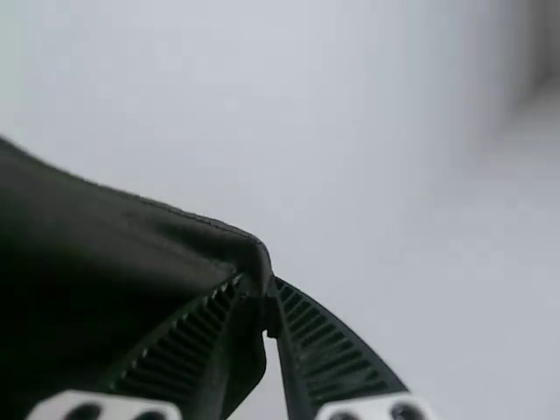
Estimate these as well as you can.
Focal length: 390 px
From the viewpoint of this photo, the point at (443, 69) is 519mm away.
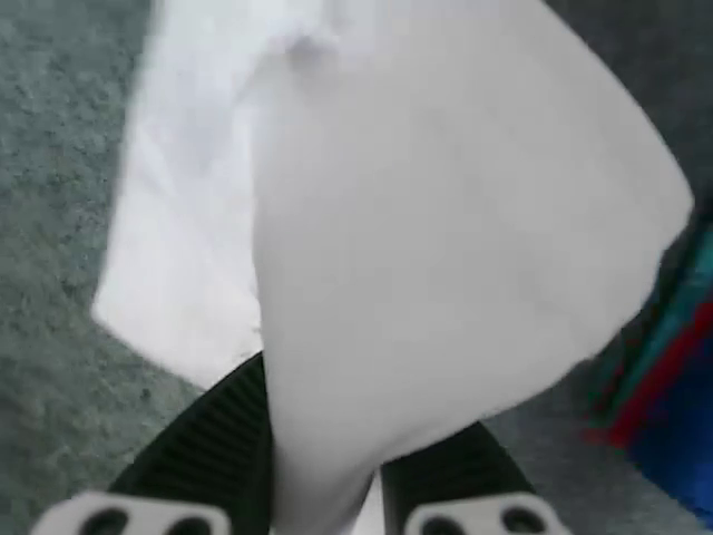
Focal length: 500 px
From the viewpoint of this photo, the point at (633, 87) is 161mm away.
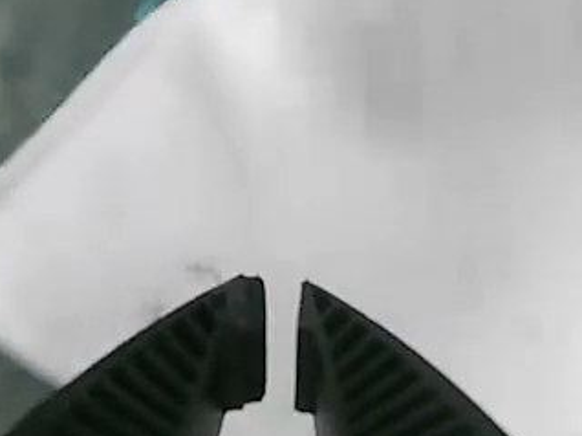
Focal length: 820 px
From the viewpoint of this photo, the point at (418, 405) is 104mm away.
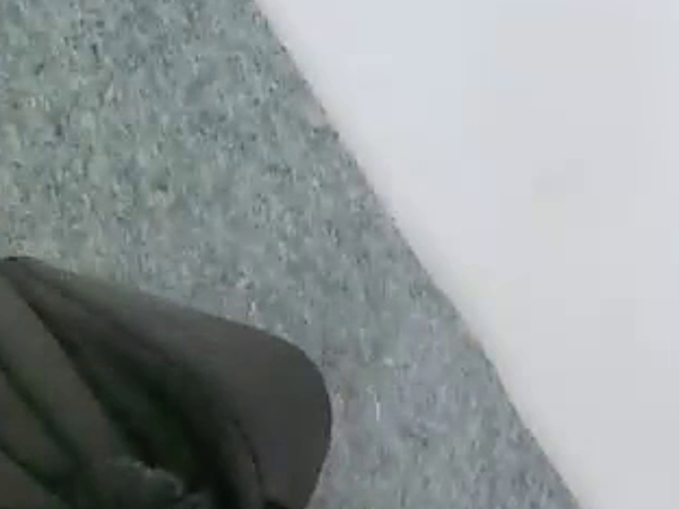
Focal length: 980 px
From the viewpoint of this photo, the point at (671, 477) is 299mm away.
